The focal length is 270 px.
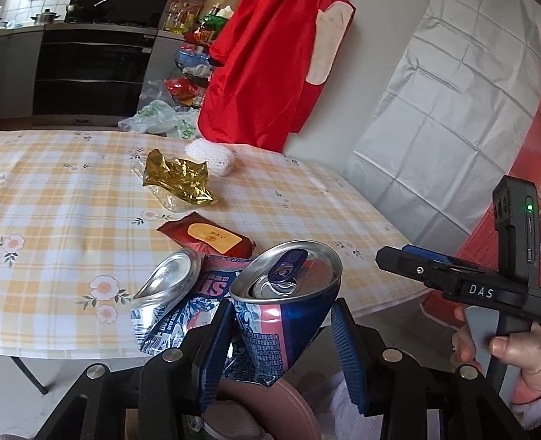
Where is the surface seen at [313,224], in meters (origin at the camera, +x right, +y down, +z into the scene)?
(0.095, 0.010, 0.587)

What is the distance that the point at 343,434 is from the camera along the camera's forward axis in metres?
0.315

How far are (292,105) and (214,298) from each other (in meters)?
0.731

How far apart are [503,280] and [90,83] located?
2254 millimetres

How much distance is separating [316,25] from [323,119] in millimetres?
336

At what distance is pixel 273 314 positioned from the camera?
0.099 m

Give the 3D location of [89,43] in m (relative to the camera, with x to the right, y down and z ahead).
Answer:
(-1.273, -1.256, 1.248)

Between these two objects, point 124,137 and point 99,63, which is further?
point 99,63

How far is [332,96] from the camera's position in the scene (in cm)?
82.0

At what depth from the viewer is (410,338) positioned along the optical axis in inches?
43.55

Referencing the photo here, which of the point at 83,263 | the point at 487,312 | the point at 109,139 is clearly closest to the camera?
the point at 487,312

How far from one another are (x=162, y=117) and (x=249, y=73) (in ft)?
2.450

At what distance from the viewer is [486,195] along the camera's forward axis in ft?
2.481

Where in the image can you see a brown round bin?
(301, 425)

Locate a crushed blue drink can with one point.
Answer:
[283, 294]

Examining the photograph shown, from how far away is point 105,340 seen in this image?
0.743 feet

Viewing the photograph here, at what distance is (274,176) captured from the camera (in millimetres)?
720

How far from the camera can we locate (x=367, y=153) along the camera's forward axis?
0.983m

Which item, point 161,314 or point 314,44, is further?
point 314,44
